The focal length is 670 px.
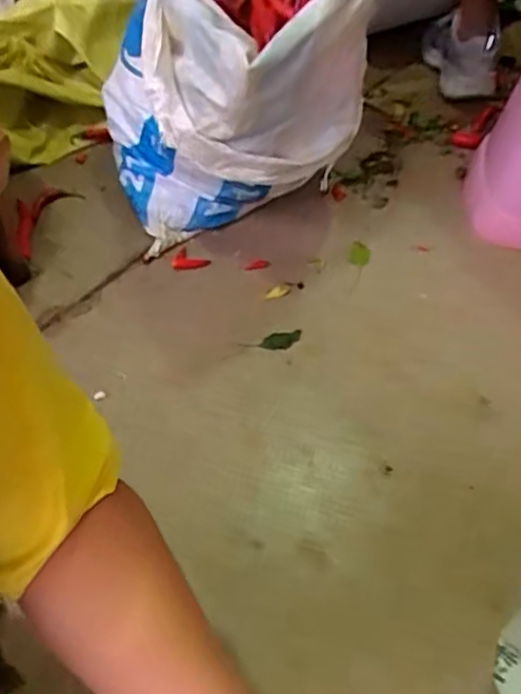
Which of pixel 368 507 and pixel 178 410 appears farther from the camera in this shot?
pixel 178 410

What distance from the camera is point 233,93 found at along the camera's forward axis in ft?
2.540

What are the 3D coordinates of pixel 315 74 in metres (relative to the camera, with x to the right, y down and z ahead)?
(0.060, -0.306, 0.807)

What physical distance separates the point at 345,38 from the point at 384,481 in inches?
20.61

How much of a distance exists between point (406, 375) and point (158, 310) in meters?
0.361

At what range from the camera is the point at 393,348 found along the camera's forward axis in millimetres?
956

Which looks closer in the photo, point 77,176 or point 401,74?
point 77,176

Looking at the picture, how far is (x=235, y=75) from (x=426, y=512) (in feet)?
1.787

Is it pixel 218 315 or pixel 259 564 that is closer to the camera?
pixel 259 564

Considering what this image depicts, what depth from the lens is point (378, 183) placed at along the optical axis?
1.138 m

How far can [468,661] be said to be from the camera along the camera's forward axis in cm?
70.5

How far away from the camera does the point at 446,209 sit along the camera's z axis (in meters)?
1.116

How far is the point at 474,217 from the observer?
113.2 cm

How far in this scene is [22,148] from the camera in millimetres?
1080

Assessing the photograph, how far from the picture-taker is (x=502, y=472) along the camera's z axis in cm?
87.7

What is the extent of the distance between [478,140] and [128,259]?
634 mm

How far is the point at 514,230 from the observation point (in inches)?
43.36

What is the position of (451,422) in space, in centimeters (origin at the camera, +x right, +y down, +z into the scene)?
(25.2, 10.3, 90.1)

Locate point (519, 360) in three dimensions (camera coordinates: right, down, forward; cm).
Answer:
(36.0, 2.2, 96.2)

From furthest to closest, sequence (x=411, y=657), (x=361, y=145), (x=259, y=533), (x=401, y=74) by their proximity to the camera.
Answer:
(x=401, y=74) → (x=361, y=145) → (x=259, y=533) → (x=411, y=657)

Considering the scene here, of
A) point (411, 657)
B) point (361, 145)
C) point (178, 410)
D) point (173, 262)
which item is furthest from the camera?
point (361, 145)

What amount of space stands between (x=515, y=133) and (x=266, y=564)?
2.406 ft

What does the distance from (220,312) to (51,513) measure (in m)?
0.667
